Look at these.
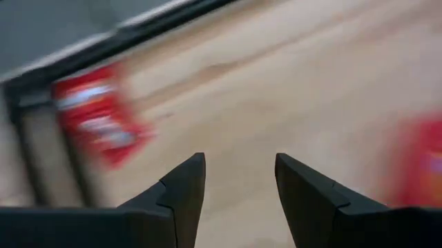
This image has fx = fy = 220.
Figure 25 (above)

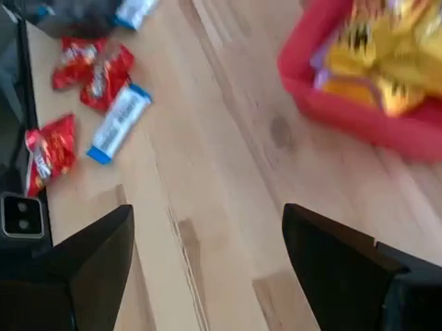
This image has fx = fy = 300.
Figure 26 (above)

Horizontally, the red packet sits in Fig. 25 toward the left.
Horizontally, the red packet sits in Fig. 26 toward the left.
